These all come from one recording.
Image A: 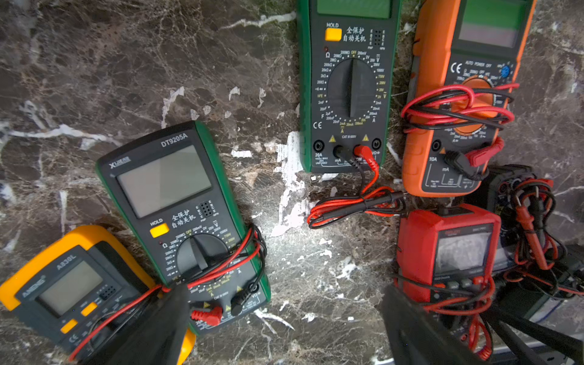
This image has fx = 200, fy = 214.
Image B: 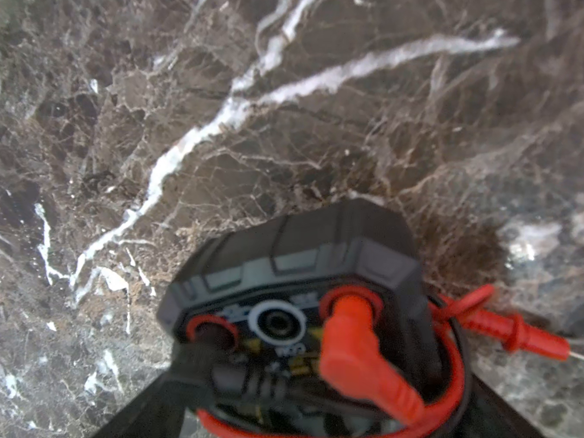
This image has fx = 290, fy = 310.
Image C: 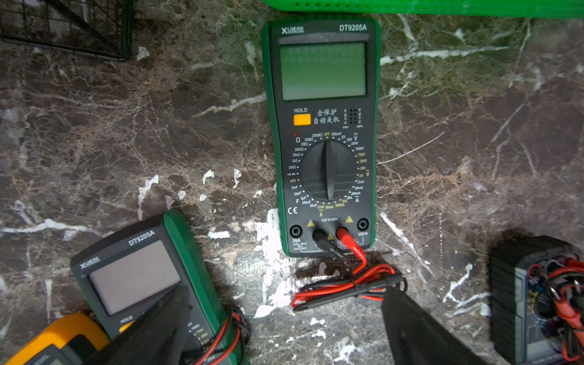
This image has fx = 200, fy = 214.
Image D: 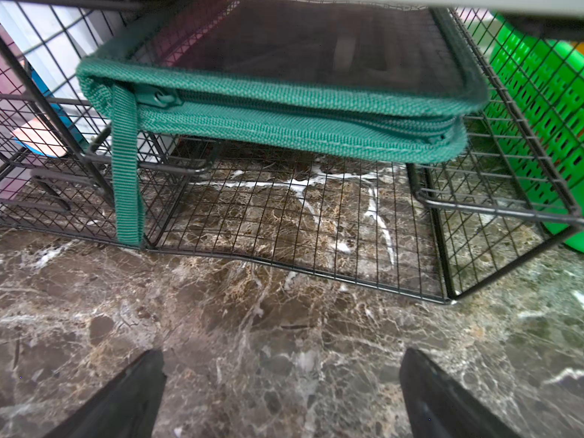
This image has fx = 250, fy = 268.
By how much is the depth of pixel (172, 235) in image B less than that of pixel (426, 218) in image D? 0.074 m
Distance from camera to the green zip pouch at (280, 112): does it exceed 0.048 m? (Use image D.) yes
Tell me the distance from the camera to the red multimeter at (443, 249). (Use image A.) 0.198 m
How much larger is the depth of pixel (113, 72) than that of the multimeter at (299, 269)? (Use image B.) 0.069 m
